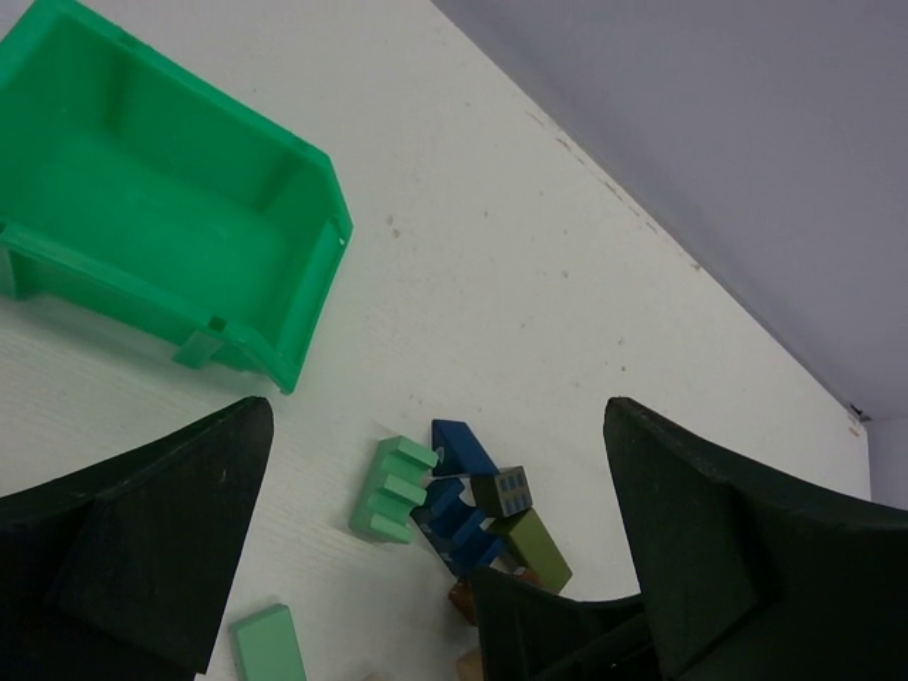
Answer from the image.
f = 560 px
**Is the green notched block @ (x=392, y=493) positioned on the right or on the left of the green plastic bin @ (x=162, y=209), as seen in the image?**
Right.

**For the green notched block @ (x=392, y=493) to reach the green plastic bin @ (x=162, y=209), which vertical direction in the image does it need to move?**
Up.

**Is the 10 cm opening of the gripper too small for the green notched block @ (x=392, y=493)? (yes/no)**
No.

